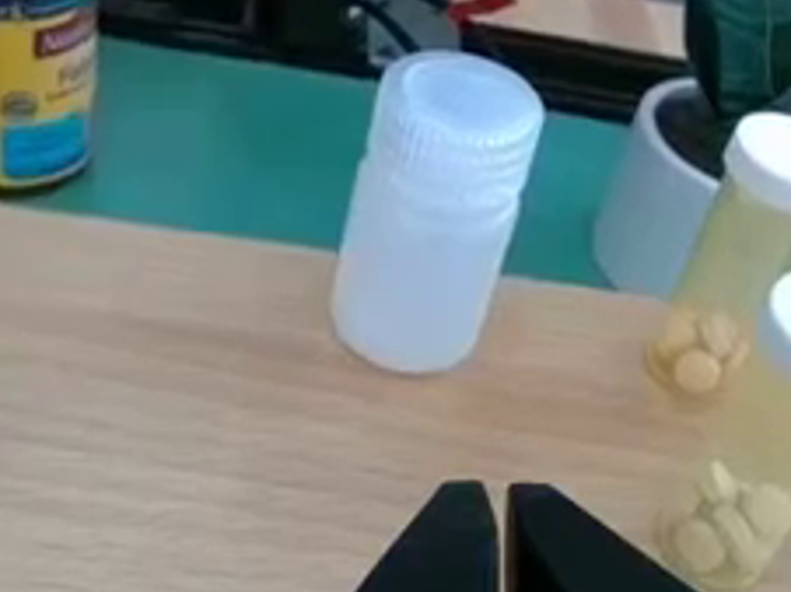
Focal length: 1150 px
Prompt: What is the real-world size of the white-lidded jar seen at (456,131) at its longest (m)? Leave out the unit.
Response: 0.065

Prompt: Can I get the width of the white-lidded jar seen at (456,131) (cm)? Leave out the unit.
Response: 3.1

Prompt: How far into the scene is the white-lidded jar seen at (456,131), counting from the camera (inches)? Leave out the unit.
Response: 8.1

